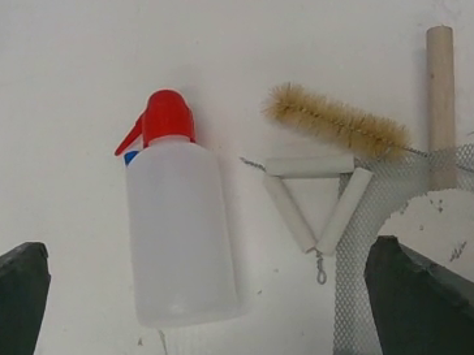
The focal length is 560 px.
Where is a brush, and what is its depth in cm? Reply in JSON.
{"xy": [336, 121], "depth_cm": 34.2}
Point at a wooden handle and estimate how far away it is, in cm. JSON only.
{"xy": [440, 82], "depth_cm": 31.3}
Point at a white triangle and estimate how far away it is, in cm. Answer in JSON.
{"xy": [314, 199], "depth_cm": 34.9}
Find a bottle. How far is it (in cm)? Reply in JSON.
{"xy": [180, 232], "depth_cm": 32.3}
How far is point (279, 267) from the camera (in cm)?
34.6
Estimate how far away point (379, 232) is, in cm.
32.3
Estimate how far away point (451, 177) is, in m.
0.299
